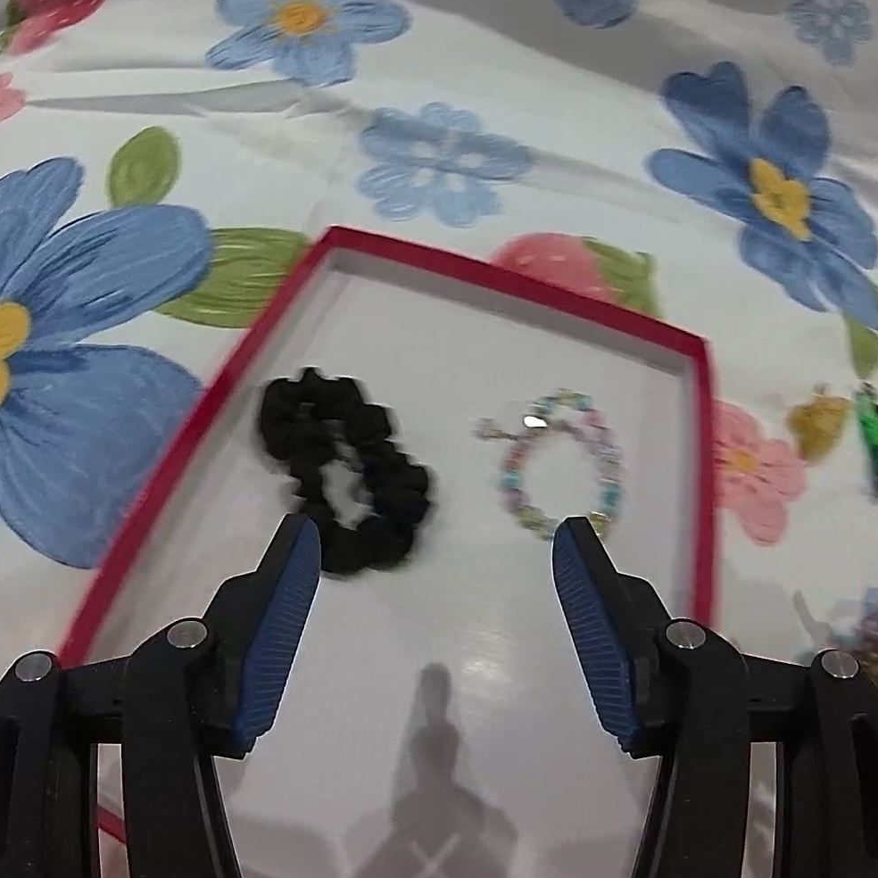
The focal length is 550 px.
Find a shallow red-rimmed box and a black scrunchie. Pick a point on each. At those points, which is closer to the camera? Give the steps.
Shallow red-rimmed box: pixel (538, 302), depth ≈ 28.2 cm
Black scrunchie: pixel (305, 416), depth ≈ 21.5 cm
Compare the depths: 21.5 < 28.2
Answer: black scrunchie
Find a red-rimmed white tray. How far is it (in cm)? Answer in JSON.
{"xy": [439, 794], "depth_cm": 15.1}
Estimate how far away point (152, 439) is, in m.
0.205
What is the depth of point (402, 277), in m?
0.287
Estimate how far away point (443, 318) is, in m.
0.279
